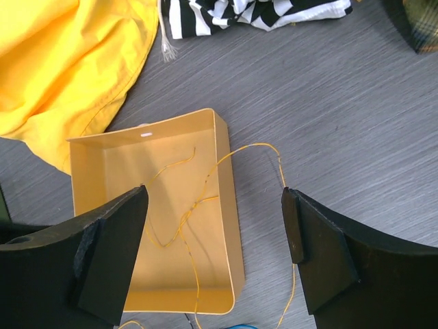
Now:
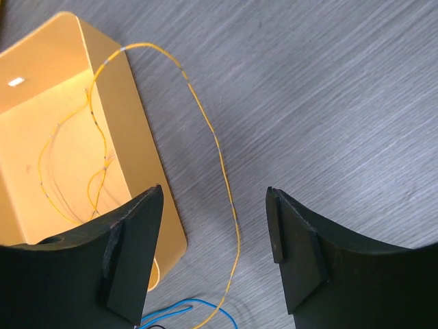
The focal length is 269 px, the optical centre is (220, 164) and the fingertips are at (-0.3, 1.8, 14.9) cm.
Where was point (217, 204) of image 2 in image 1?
[281, 253]
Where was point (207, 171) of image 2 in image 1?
[278, 226]
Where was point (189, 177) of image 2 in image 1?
[263, 228]
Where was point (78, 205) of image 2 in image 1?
[161, 232]
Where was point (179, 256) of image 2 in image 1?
[241, 289]
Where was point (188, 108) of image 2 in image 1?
[271, 176]
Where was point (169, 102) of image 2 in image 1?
[256, 169]
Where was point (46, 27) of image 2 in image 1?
[193, 113]
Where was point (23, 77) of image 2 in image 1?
[153, 132]
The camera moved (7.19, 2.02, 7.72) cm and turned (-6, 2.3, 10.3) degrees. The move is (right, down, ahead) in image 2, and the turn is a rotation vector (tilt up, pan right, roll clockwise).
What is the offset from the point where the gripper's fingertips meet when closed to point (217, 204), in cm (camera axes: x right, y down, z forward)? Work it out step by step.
Same point in image 1: (281, 253)
Lens distortion: small
With the camera's turn undone = (281, 253) rotated by (6, -2.3, -10.3) degrees = (280, 211)
Shift in x = 280 - 217 = 63 px
Pixels from centre = 280 - 220 = 60 px
Depth = (focal length × move right - pixels from centre × move ahead) / shift = (269 × 7.19 - 60 × 7.72) / 63 = (1934.11 - 463.2) / 63 = 1470.91 / 63 = 23.3 cm
Right of the camera = (x - centre x) × depth / focal length = (217 - 220) × 23.3 / 269 = -0.3 cm
Down from the camera = (y - centre y) × depth / focal length = (204 - 164) × 23.3 / 269 = 3.5 cm
Offset = (right, down, depth) - fingertips = (-0.3, 3.5, 23.3) - (-0.3, 1.8, 14.9) = (0.0, 1.7, 8.4) cm
Between the fingers? no
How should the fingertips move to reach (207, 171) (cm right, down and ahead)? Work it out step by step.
Same point in image 1: (278, 226)
Lens distortion: small
With the camera's turn undone = (278, 226) rotated by (6, -2.3, -10.3) degrees = (273, 187)
Shift in x = 273 - 207 = 66 px
Pixels from centre = 273 - 220 = 53 px
Depth = (focal length × move right - pixels from centre × move ahead) / shift = (269 × 7.19 - 53 × 7.72) / 66 = (1934.11 - 409.16) / 66 = 1524.95 / 66 = 23.1 cm
Right of the camera = (x - centre x) × depth / focal length = (207 - 220) × 23.1 / 269 = -1.1 cm
Down from the camera = (y - centre y) × depth / focal length = (171 - 164) × 23.1 / 269 = 0.6 cm
Offset = (right, down, depth) - fingertips = (-1.1, 0.6, 23.1) - (-0.3, 1.8, 14.9) = (-0.8, -1.2, 8.2) cm
Between the fingers? no
